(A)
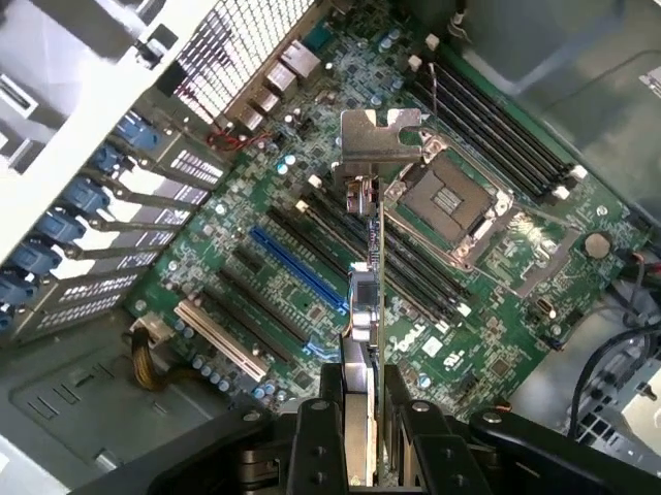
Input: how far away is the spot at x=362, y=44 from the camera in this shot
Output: 31.1 centimetres, roughly.
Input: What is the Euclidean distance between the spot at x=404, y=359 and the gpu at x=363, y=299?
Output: Somewhere around 19.5 centimetres.
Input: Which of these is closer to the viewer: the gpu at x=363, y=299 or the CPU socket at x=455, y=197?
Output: The gpu.
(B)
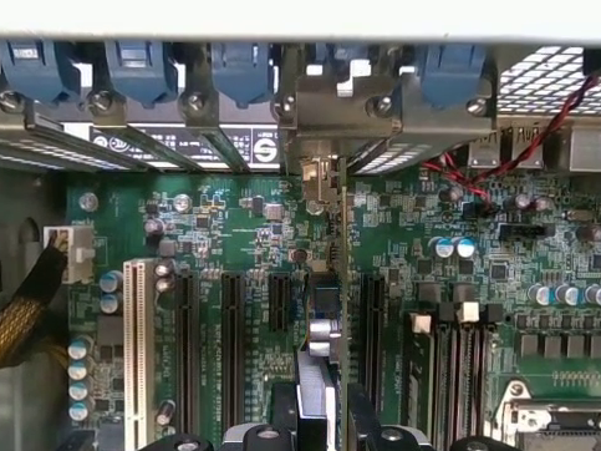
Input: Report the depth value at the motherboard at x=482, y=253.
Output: Around 22.1 centimetres.
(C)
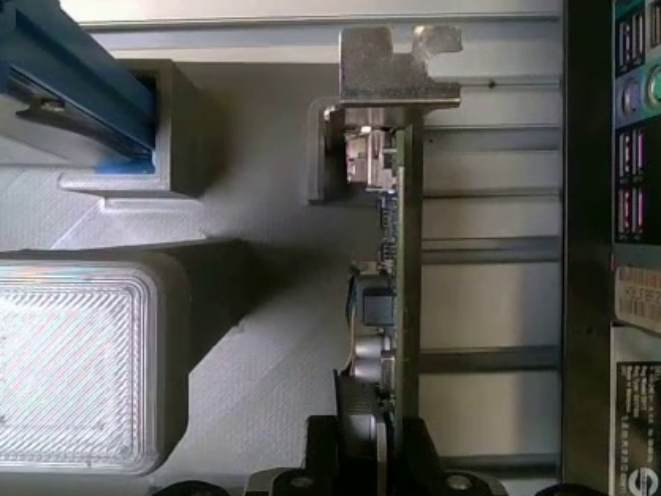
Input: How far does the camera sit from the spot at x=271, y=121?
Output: Its depth is about 21.9 centimetres.
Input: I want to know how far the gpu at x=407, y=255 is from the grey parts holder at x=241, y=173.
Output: ~9.5 centimetres
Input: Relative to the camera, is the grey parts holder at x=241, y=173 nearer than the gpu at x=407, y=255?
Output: no
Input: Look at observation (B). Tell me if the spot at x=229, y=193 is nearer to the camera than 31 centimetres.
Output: yes
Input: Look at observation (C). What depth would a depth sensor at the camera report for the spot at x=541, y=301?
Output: Somewhere near 22.5 centimetres.
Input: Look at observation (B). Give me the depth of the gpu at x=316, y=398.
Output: The camera is 13.1 centimetres from the gpu at x=316, y=398.
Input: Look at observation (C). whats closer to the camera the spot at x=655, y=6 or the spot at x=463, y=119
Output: The spot at x=655, y=6 is nearer the lens.
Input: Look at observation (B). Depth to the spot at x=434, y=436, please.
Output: It's 21.8 centimetres away.
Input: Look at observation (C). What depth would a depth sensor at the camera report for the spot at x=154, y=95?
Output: Roughly 18.0 centimetres from the viewpoint.
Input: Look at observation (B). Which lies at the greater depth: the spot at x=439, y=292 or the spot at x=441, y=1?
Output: That's the spot at x=439, y=292.
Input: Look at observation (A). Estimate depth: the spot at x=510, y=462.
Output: Around 9.3 centimetres.
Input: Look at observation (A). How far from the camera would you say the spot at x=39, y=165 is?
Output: 16.7 centimetres, roughly.
